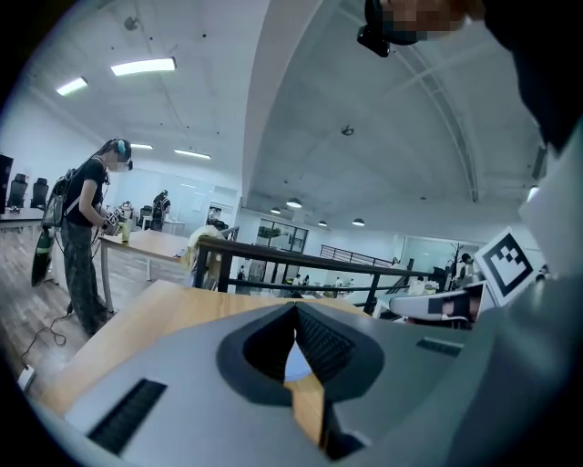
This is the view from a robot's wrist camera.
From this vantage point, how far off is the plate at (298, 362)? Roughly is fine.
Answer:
0.3 m.
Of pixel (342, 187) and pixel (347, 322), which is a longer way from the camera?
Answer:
Pixel (342, 187).
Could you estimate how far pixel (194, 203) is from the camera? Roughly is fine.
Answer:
4.2 m.
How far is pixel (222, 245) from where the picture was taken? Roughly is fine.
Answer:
0.7 m.
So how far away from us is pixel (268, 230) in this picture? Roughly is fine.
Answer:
6.6 m.
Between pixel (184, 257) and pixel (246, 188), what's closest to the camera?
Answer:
Pixel (184, 257).
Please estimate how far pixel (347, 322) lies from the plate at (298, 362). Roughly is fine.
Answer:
0.4 m.
